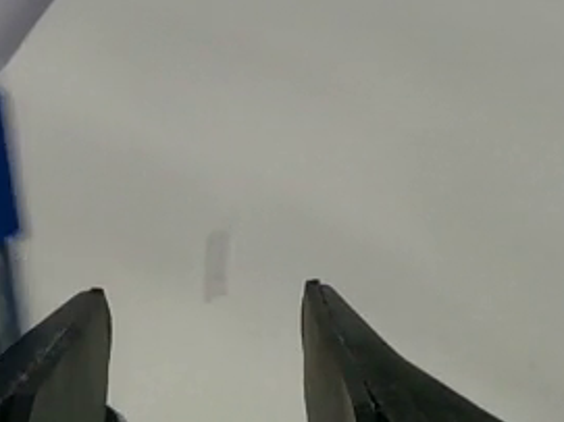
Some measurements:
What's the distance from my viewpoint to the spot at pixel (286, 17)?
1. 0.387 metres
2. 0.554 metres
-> 2
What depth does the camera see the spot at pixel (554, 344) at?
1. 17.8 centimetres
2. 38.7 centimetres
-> 2
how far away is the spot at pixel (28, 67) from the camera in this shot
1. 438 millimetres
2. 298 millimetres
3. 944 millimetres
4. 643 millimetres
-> 4
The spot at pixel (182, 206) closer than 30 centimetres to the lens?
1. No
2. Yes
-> 1
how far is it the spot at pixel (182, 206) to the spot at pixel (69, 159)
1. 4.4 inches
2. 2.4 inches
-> 1
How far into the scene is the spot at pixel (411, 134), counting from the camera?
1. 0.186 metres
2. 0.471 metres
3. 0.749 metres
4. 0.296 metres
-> 2
